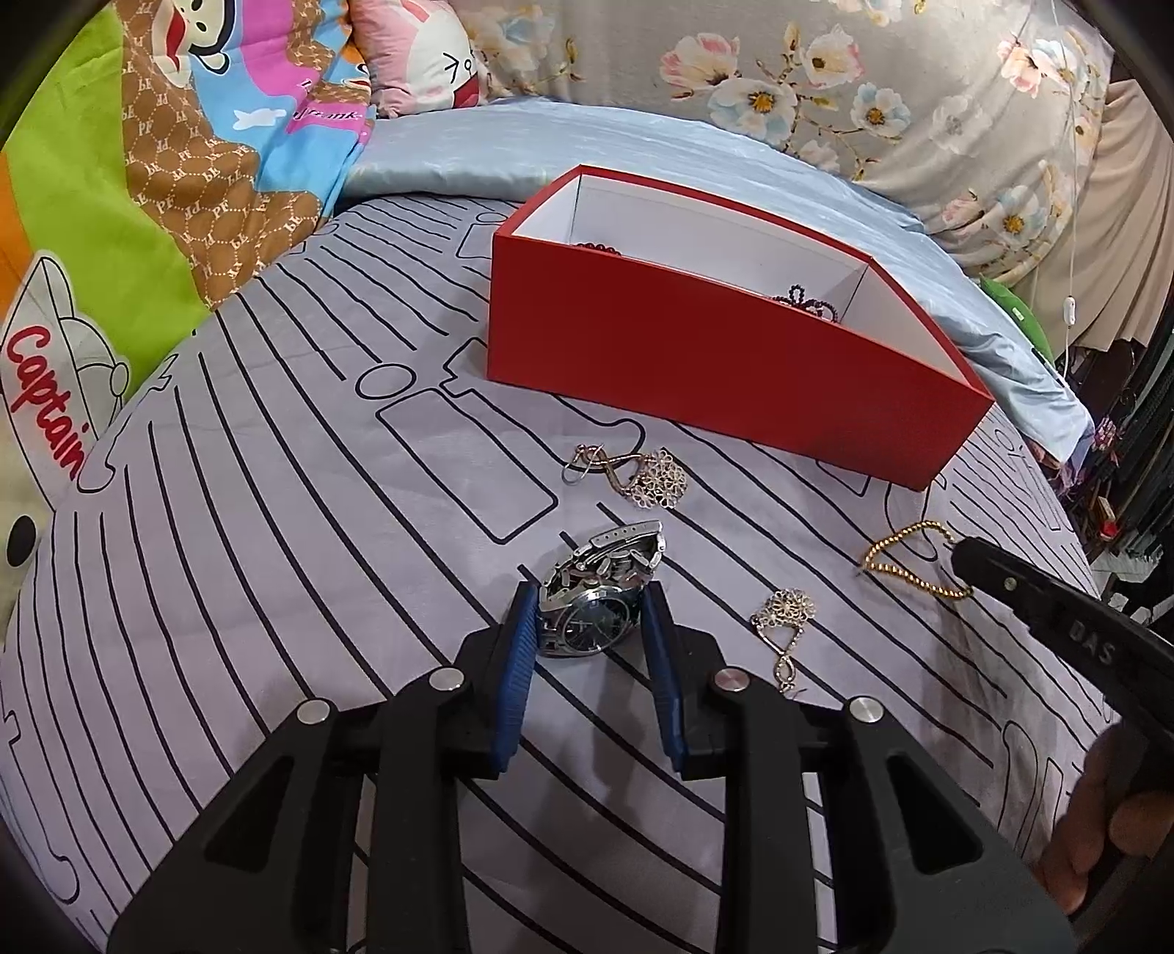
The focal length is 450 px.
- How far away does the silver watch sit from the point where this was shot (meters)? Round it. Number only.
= 0.12
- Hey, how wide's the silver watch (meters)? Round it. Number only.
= 0.03
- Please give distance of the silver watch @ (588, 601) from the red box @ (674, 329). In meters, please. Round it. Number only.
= 0.10
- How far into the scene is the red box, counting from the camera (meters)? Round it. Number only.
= 0.15
